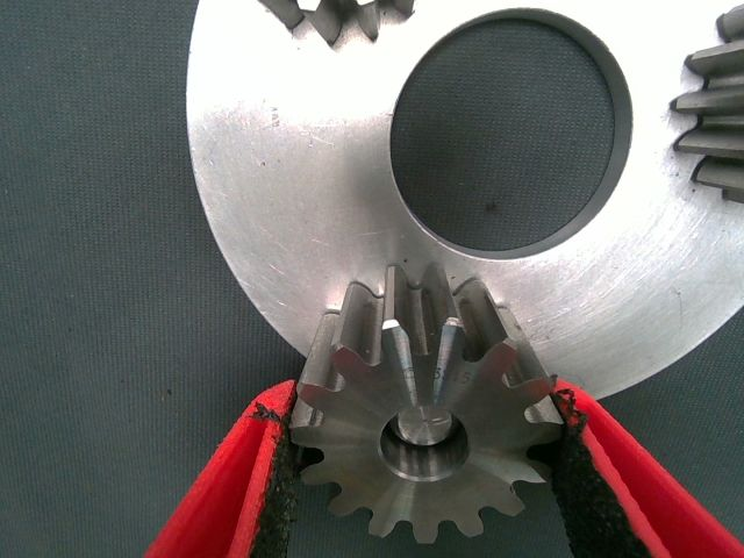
<question>If the image is split into two equal columns numbered 0 and 1 from the left, which holds the round metal plate seen at (x=619, y=295), column 1 or column 0?
A) column 1 B) column 0</question>
<answer>A)</answer>
<question>A curtain is raised over the photo from its bottom edge. Which of the smaller gear seen at (x=327, y=16) or the larger gear seen at (x=424, y=403) gets covered first?
A) the smaller gear B) the larger gear</question>
<answer>B)</answer>
<question>To crop the larger gear seen at (x=424, y=403) out of the photo while keeping the smaller gear seen at (x=327, y=16), which edge should you trim from: top or bottom?
A) bottom B) top</question>
<answer>A)</answer>
